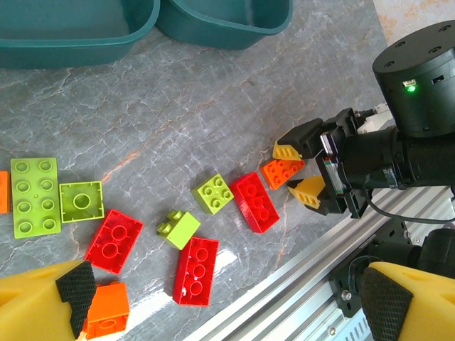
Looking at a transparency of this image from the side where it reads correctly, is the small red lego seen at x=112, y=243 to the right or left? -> Left
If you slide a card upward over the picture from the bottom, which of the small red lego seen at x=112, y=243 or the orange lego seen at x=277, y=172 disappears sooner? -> The small red lego
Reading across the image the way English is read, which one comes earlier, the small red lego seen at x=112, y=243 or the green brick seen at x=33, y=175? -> The green brick
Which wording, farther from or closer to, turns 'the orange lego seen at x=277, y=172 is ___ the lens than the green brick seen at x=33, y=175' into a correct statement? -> Farther from
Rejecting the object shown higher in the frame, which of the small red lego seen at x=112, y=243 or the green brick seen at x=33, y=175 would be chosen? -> The small red lego
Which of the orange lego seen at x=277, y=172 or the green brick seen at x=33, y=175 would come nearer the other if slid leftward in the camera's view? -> The orange lego
